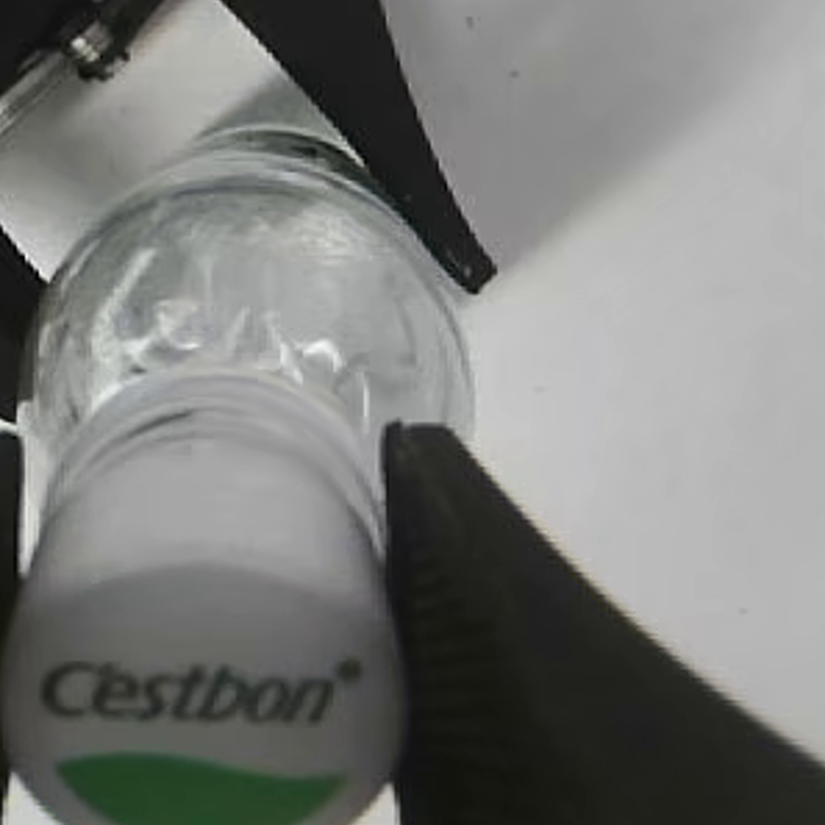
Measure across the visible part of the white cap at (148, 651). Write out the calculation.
Real span ≈ 2.9 cm
Edges: (3, 676), (386, 612)
Span in pixels = √((386 - 3)² + (676 - 612)²) = 388 px
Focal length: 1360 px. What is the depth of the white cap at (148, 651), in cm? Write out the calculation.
Depth = focal length × real span / span in pixels = 1360 × 2.9 / 388 = 10.2 cm
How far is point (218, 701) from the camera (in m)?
0.10
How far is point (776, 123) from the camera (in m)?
0.26
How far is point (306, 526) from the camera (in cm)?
10.4
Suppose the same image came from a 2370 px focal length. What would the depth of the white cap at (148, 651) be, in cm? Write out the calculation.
Depth = focal length × real span / span in pixels = 2370 × 2.9 / 388 = 17.7 cm
